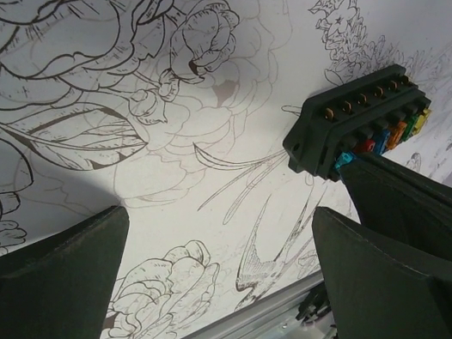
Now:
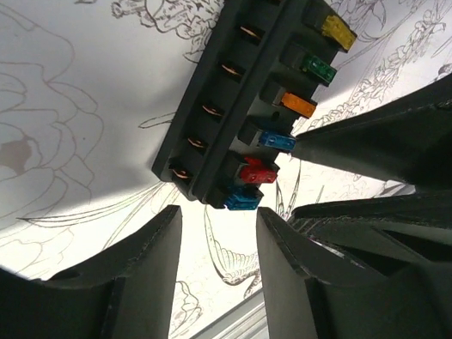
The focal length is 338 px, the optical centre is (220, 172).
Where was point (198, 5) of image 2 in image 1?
[346, 41]
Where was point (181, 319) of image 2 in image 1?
[194, 309]
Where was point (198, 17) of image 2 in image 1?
[342, 49]
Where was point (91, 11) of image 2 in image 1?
[310, 18]
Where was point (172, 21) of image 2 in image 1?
[332, 45]
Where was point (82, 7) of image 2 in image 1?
[308, 13]
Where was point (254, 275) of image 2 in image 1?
[252, 288]
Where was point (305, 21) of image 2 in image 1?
moved
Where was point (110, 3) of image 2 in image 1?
[319, 18]
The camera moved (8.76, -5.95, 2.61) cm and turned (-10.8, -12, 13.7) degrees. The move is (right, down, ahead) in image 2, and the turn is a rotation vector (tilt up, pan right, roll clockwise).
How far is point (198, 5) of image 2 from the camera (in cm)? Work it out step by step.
Same point in image 1: (346, 41)
Lens distortion: small
With the camera's turn undone = (346, 41) rotated by (10.8, 12, -13.7) degrees = (402, -101)
Shift in x = 402 - 198 = 204 px
Pixels from centre = 402 - 220 = 182 px
Depth = (focal length × move right - pixels from centre × move ahead) / shift = (338 × 8.76 - 182 × 2.61) / 204 = (2960.88 - 475.02) / 204 = 2485.86 / 204 = 12.2 cm
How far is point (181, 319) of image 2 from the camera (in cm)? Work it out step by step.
Same point in image 1: (194, 309)
Lens distortion: small
With the camera's turn undone = (194, 309) rotated by (10.8, 12, -13.7) degrees = (289, 235)
Shift in x = 289 - 181 = 108 px
Pixels from centre = 289 - 220 = 69 px
Depth = (focal length × move right - pixels from centre × move ahead) / shift = (338 × 8.76 - 69 × 2.61) / 108 = (2960.88 - 180.09) / 108 = 2780.79 / 108 = 25.7 cm
